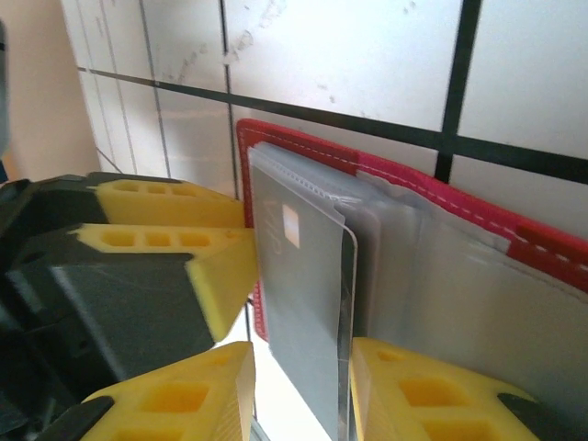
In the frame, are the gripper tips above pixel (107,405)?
yes
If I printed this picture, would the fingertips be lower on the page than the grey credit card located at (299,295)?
yes
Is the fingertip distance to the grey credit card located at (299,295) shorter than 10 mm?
no
